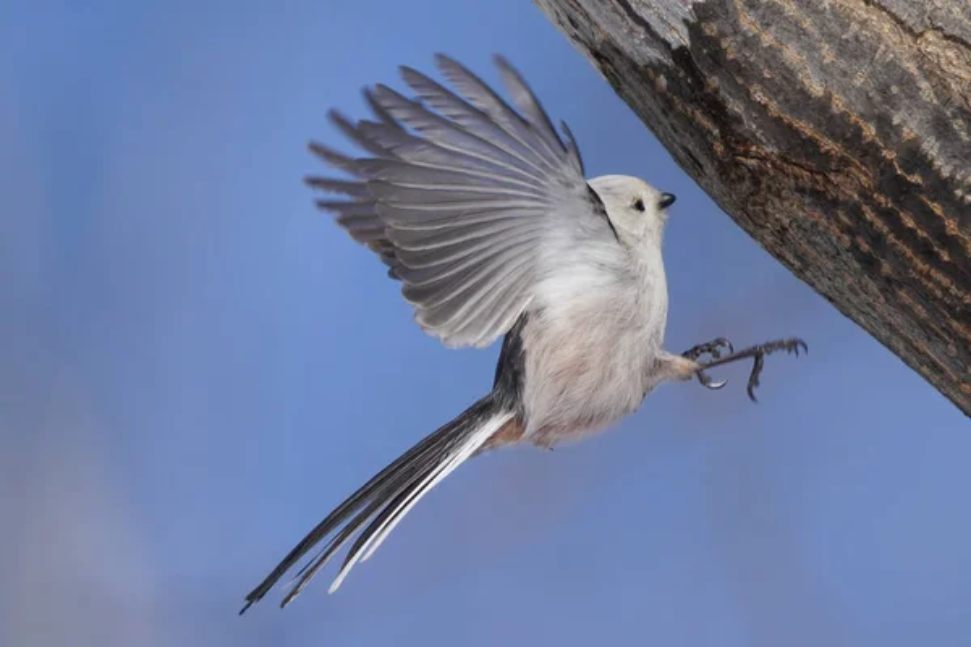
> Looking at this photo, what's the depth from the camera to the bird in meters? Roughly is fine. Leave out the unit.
0.36
